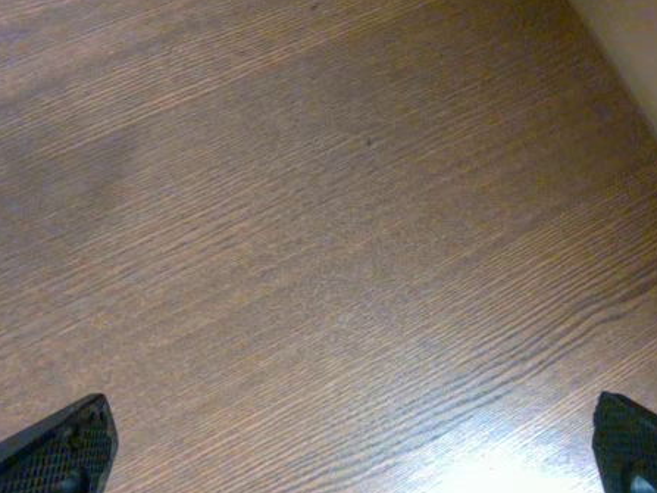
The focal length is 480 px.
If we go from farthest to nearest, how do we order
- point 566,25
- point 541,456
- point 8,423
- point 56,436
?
1. point 566,25
2. point 541,456
3. point 8,423
4. point 56,436

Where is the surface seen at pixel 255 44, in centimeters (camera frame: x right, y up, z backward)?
(-5.2, 14.4, -34.3)

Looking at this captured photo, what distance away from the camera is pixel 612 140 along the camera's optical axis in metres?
0.358

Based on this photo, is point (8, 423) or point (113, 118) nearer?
point (8, 423)

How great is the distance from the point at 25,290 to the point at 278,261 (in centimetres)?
15.4

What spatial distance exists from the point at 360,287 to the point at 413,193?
0.251 ft

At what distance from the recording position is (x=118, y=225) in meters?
0.308

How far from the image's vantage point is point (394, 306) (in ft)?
1.032

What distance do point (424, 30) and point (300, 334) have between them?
0.804 ft

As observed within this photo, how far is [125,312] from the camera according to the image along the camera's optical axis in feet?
0.976

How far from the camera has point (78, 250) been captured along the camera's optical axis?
302mm

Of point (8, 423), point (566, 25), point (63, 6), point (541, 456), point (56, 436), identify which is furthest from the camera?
point (566, 25)

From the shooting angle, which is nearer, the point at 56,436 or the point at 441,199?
the point at 56,436

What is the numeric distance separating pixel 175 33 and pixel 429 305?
0.259 m

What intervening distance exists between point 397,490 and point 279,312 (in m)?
0.132

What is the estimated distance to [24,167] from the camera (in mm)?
309

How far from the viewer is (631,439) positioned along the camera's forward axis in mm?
77

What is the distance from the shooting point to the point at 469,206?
1.097ft

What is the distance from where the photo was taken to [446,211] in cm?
33.2

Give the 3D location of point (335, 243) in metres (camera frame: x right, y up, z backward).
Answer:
(0.005, 0.002, -0.319)

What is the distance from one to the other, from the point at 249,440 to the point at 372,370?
0.087 metres

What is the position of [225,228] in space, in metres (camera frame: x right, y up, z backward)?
(-0.067, 0.012, -0.314)

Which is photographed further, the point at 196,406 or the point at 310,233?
the point at 310,233
